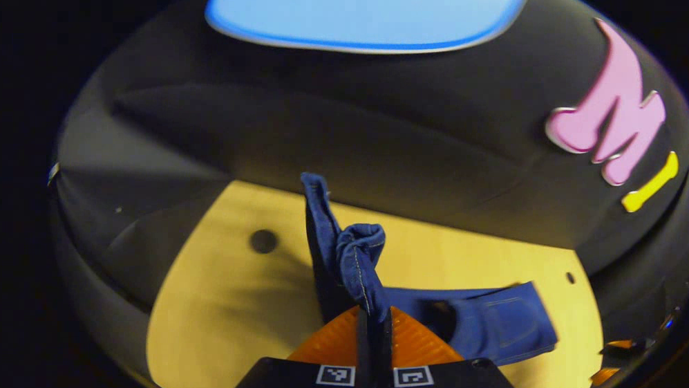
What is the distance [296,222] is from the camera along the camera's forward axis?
0.419m

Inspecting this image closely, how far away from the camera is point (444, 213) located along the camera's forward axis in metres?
0.370

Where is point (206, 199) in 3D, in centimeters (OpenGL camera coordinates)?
(-30.4, -0.7, -42.3)

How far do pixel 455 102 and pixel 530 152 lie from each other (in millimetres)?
125

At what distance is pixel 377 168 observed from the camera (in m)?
0.297

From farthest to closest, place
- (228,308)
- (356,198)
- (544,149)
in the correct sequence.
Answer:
(356,198)
(228,308)
(544,149)

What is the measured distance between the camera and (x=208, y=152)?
0.325 meters

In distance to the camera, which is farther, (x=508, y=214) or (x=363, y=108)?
(x=508, y=214)

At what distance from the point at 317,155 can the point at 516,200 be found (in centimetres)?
31.9

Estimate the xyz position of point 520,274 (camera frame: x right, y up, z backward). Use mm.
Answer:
(410, -215, -374)

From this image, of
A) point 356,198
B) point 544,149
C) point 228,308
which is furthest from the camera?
point 356,198

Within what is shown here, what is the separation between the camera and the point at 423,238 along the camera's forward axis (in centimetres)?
43.5

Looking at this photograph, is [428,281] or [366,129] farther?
[428,281]

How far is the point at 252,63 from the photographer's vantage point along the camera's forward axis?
173 mm

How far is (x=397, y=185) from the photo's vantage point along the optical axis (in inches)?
12.70

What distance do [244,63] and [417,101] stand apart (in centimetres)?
18.1

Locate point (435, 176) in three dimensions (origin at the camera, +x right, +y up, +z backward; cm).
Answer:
(12.2, 2.9, -28.5)

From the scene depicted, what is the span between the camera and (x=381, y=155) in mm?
272

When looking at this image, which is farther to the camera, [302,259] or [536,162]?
[302,259]

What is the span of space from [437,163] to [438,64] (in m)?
0.146

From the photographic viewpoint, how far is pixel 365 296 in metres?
0.119

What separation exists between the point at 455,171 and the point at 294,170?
9.13 inches

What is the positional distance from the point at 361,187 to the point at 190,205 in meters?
0.375
